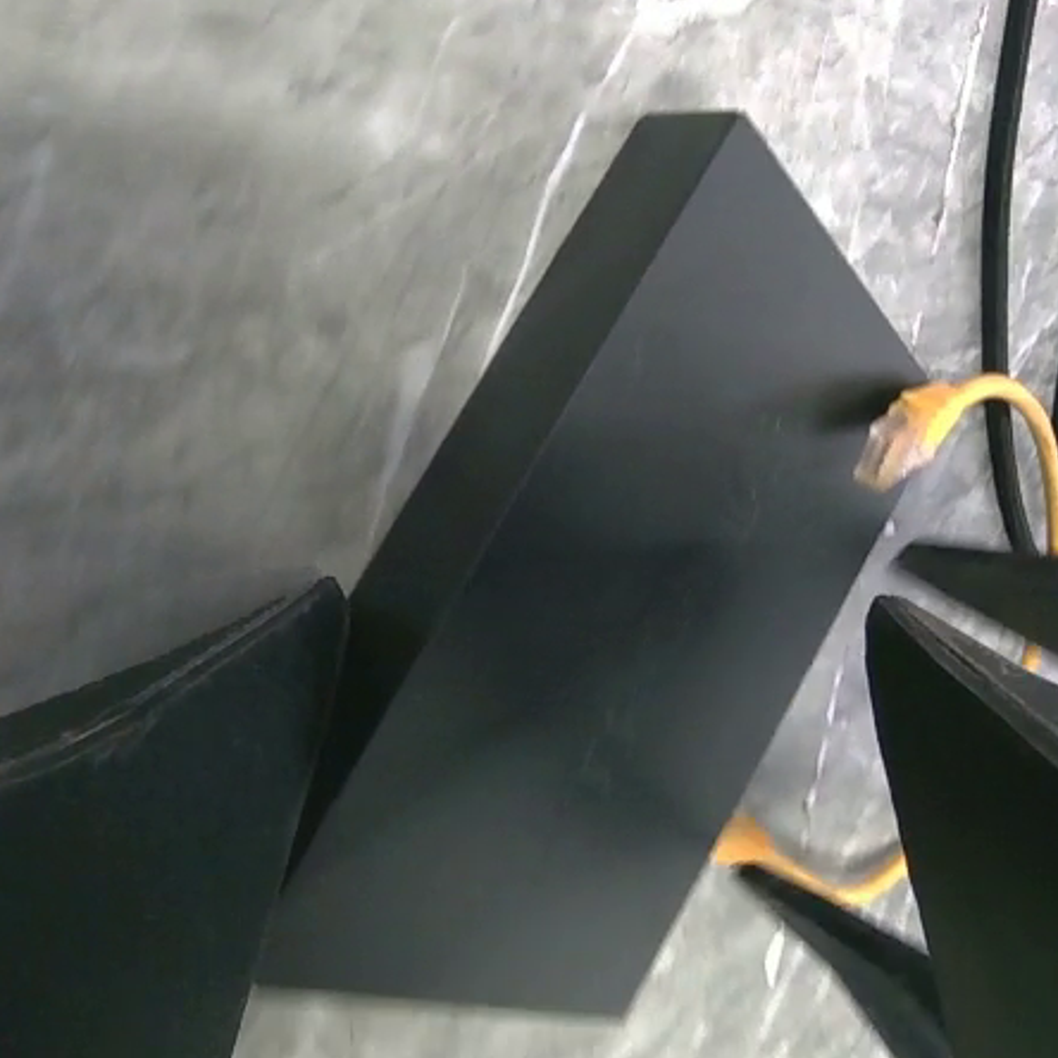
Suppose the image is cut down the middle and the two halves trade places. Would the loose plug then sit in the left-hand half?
yes

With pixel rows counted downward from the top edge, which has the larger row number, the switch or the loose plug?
the switch

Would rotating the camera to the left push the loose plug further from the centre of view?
yes

